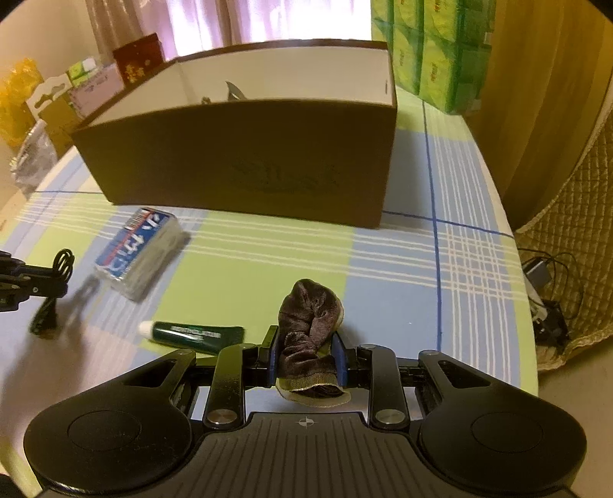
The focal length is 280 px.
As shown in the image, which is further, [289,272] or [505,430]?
[289,272]

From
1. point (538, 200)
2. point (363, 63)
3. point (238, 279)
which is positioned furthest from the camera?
point (538, 200)

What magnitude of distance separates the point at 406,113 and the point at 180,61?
0.380 metres

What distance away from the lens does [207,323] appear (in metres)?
0.207

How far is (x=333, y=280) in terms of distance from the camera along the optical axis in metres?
0.222

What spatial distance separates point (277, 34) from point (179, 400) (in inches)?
62.51

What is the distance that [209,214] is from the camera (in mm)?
277

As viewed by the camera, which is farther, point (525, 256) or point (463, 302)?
point (525, 256)

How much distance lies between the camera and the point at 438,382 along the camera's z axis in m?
0.068

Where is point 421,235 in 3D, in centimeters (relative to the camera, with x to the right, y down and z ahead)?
(10.3, -2.7, 24.4)

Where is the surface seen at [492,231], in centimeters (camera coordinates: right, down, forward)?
(18.6, -3.4, 24.2)

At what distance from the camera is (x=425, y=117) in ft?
1.236

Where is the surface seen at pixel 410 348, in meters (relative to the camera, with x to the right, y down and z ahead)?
(0.072, 0.059, 0.185)

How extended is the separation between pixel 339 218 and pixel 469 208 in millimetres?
143

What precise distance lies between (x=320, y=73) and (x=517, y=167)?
610mm

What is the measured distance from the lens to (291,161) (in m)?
0.208

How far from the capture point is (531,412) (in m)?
0.046

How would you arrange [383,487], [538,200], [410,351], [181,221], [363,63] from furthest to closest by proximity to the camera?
[538,200] > [363,63] > [181,221] > [410,351] > [383,487]

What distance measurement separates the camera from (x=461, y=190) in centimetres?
27.7

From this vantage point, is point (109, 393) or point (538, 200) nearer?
point (109, 393)

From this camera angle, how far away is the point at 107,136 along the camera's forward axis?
8.35 inches

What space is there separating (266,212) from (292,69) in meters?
0.251

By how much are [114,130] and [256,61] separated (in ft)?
0.811
